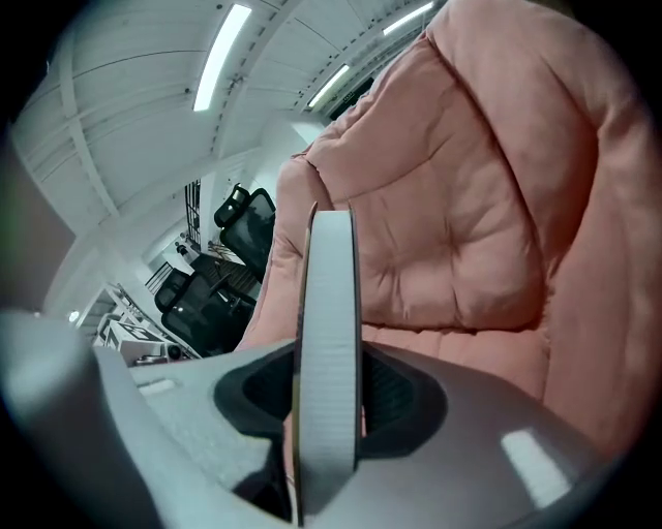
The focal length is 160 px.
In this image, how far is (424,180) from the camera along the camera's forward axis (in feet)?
0.718

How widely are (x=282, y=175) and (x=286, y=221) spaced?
15.2cm

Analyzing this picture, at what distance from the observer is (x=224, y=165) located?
2.501m

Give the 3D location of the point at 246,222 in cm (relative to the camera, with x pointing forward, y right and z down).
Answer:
(105.3, -64.0, -30.7)

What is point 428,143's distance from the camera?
0.182m

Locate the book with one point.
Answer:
[329,309]

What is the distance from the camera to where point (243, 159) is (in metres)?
3.225

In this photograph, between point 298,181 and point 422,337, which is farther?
point 298,181

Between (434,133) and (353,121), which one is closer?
(434,133)

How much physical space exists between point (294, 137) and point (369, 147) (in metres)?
3.595

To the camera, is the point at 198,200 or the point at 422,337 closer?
the point at 422,337

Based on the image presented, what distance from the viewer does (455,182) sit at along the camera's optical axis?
17.5cm

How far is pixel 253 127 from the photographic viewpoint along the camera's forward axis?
2.466m

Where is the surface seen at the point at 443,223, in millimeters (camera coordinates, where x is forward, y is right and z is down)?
(210, 173, -63)

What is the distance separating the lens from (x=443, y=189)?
0.642 ft

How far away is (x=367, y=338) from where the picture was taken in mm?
308

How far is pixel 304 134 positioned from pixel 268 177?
142.9cm

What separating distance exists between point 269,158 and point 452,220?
4245 mm
